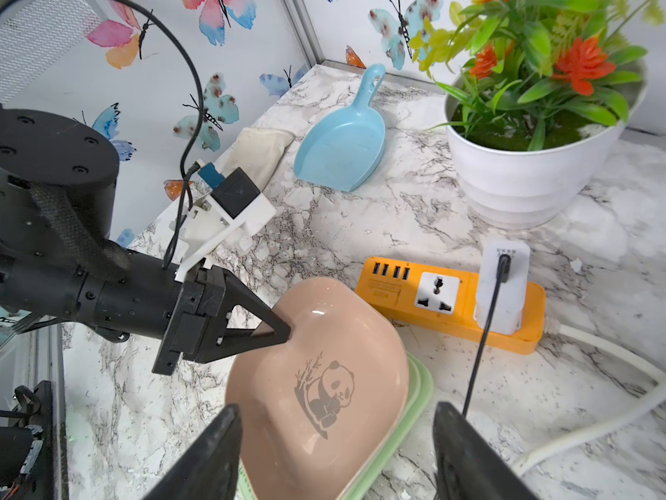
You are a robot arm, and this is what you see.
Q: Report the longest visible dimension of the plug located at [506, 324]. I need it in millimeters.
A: Best guess, 67 millimeters.
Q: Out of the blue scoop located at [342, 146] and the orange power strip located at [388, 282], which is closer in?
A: It's the orange power strip.
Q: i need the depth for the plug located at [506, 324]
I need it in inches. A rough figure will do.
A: 8 inches, roughly.
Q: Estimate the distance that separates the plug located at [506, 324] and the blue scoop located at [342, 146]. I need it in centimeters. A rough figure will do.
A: I'd say 33 centimeters.
